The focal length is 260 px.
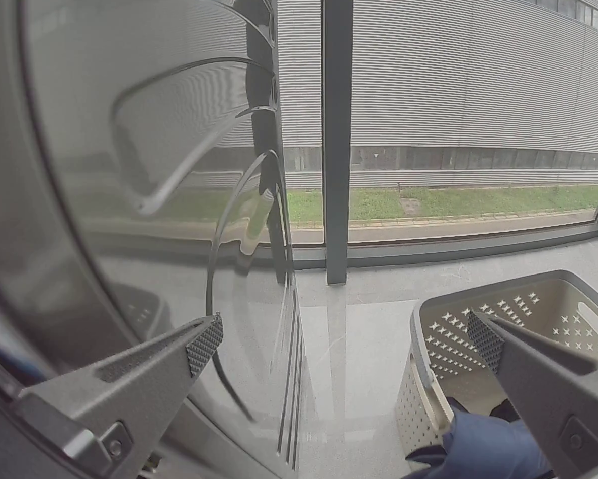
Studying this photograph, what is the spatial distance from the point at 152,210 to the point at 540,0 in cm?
117.6

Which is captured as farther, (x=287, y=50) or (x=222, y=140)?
(x=287, y=50)

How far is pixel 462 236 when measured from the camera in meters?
0.96

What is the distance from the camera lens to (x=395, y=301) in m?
0.82

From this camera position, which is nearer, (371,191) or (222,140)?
(222,140)

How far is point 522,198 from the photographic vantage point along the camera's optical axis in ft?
2.78

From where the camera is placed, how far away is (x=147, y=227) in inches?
3.95

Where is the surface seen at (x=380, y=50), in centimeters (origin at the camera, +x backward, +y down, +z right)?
(-60.3, -54.1, 22.6)

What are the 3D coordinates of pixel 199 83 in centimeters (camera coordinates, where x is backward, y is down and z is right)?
(-12.6, -8.3, -5.8)

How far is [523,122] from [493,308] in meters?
0.75

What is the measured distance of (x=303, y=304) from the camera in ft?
2.80

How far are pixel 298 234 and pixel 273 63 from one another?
0.73 meters

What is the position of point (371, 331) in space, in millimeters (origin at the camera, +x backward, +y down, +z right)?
(-741, 274, 204)

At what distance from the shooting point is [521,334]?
0.222 feet

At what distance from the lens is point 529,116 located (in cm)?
65.2

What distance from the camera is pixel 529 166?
76.6cm

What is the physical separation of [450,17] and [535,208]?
0.90 m

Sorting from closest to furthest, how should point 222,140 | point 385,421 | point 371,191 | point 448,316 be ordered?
point 222,140, point 448,316, point 385,421, point 371,191

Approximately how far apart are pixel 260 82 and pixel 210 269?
20.3 centimetres

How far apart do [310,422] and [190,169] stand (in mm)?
627

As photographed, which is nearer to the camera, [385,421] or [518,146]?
[385,421]

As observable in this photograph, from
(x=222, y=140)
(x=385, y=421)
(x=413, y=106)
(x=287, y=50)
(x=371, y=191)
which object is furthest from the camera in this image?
(x=371, y=191)

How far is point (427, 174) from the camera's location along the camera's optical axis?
0.82m
